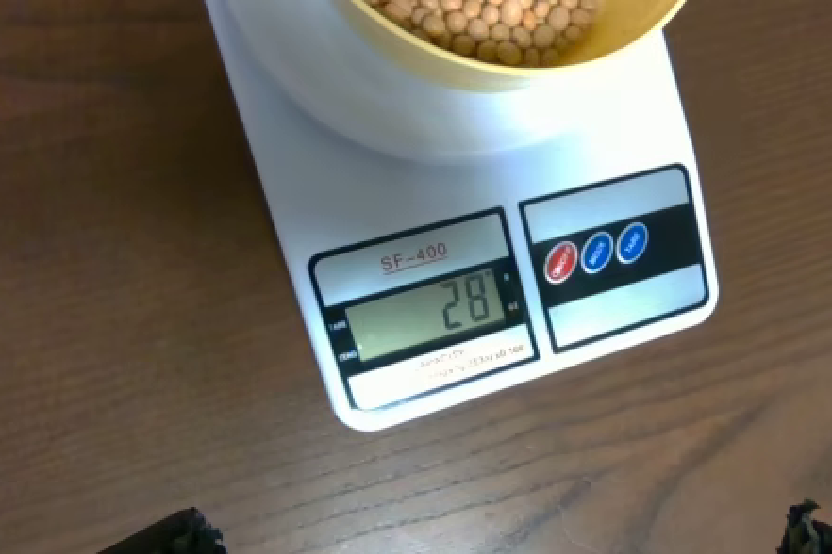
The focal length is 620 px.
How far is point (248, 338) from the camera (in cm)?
21.0
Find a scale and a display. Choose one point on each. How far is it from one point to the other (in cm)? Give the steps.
Scale: pixel (489, 213), depth: about 20.9 cm
Display: pixel (410, 319), depth: about 20.6 cm
Difference across the image: about 4.5 cm
Depth difference = 20.9 - 20.6 = 0.3 cm
Straight-line distance = sqrt(difference across the image^2 + depth difference^2) = sqrt(4.5^2 + 0.3^2) = 4.5 cm
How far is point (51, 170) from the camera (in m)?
0.194
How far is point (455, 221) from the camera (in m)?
0.206
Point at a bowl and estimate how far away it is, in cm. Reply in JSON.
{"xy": [615, 38], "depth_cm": 16.5}
